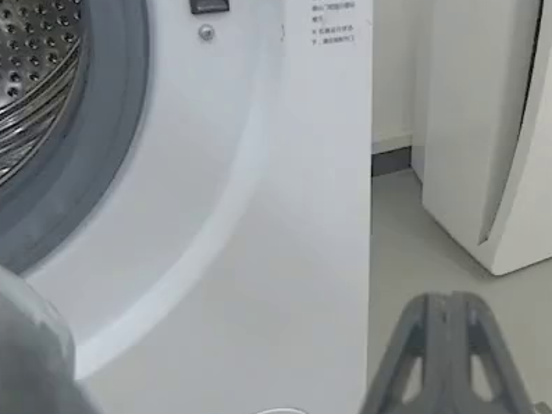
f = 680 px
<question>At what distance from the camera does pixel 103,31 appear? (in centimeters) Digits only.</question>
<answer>40.6</answer>
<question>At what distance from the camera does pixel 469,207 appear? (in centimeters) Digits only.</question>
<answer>91.6</answer>
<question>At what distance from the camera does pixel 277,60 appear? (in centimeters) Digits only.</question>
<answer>43.3</answer>
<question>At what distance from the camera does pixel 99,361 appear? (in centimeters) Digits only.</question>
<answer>49.4</answer>
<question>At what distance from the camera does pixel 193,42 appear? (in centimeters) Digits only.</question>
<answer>42.8</answer>
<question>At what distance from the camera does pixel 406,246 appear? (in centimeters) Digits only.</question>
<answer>100.1</answer>
